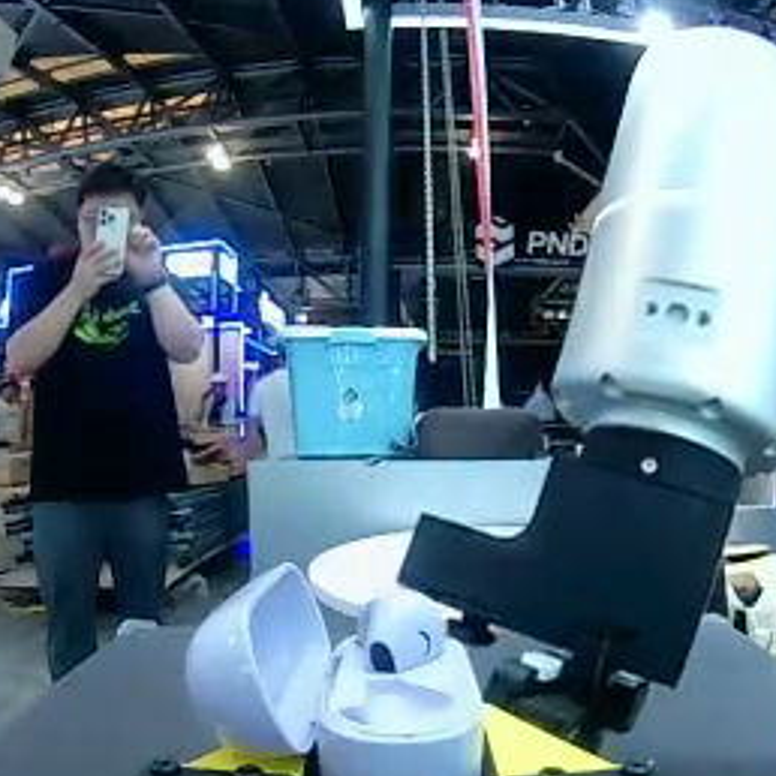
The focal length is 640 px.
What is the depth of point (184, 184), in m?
5.93
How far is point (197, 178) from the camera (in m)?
5.87
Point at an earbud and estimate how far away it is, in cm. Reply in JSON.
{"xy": [401, 624], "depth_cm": 10.0}
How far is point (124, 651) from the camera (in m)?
0.58
